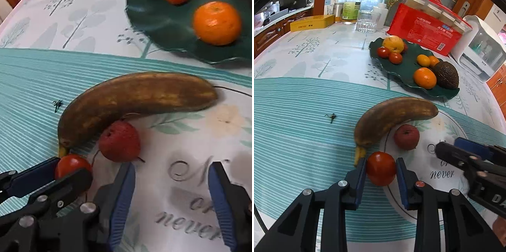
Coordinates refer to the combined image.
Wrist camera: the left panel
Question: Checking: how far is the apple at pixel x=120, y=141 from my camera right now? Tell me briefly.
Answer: 16cm or so.

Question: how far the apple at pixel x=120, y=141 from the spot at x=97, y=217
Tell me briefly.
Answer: approx 8cm

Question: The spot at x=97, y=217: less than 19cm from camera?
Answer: yes

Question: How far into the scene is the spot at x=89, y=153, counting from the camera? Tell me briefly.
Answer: It's roughly 19cm from the lens.

